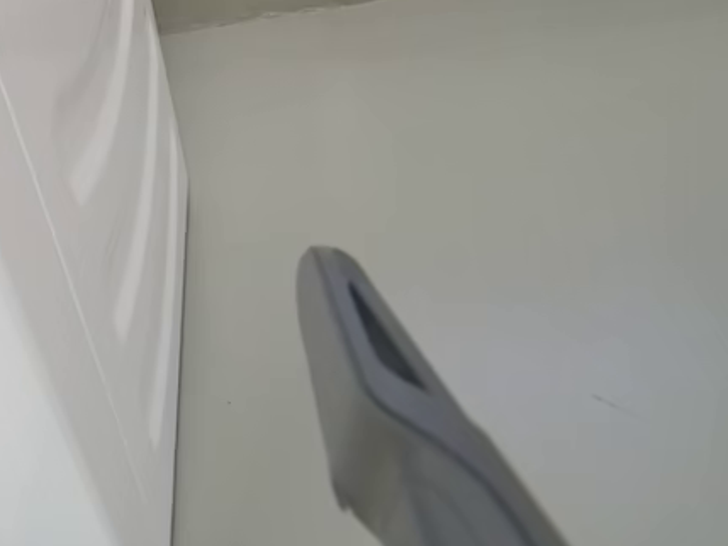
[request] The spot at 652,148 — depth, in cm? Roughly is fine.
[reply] About 83 centimeters from the camera.
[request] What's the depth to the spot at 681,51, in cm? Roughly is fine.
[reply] It's about 95 centimeters away.
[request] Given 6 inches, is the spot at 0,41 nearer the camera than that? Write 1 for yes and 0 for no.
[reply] 0
